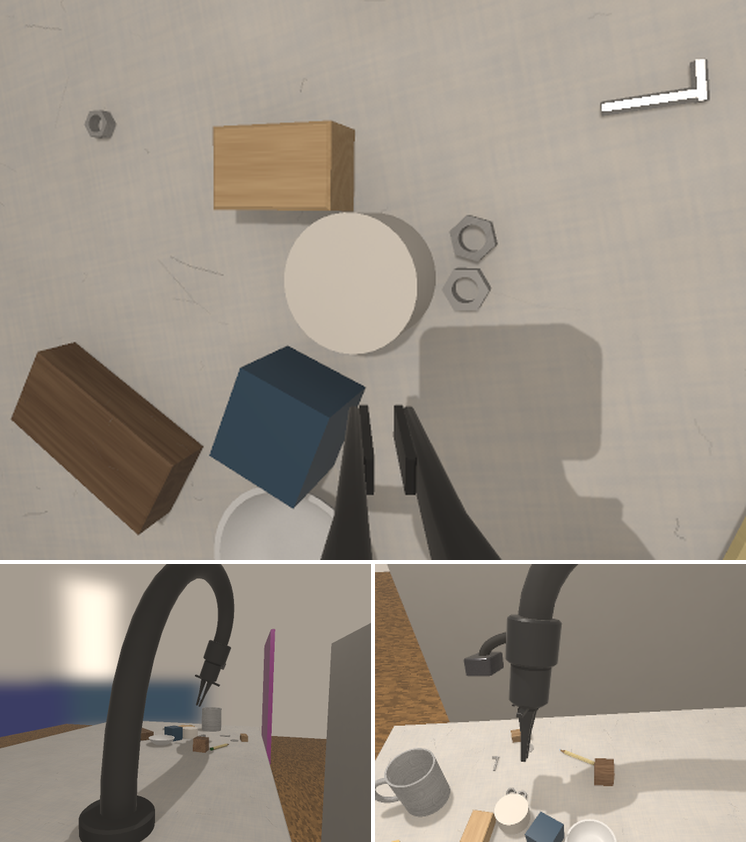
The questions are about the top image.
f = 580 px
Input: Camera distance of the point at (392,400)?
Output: Relative to the camera, the point at (392,400) sits at a depth of 0.254m.
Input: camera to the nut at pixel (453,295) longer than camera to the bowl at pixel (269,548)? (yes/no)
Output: No.
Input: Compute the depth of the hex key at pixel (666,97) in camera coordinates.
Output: The hex key at pixel (666,97) sits 0.204m from the camera.
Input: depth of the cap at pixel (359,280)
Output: The cap at pixel (359,280) has a depth from the camera of 0.219m.
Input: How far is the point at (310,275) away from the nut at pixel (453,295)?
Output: distance from the point at (310,275) to the nut at pixel (453,295) is roughly 0.058m
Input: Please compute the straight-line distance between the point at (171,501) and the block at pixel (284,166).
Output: The actual distance between the point at (171,501) and the block at pixel (284,166) is close to 0.182m.
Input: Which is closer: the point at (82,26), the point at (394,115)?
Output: Out of the point at (82,26) and the point at (394,115), closest to the camera is the point at (394,115).
